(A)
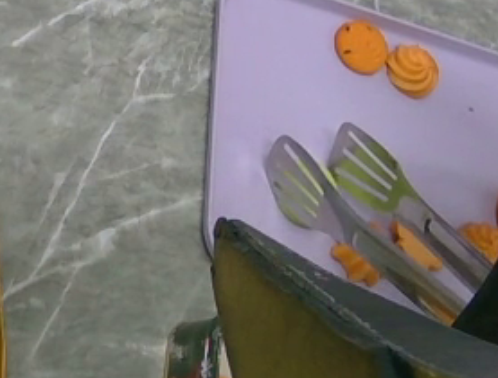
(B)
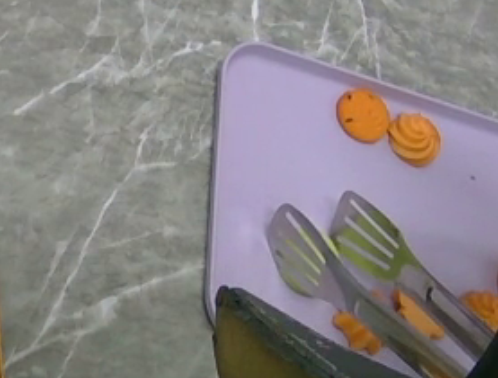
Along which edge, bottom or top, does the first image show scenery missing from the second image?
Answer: bottom
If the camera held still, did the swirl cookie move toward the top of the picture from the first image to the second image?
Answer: no
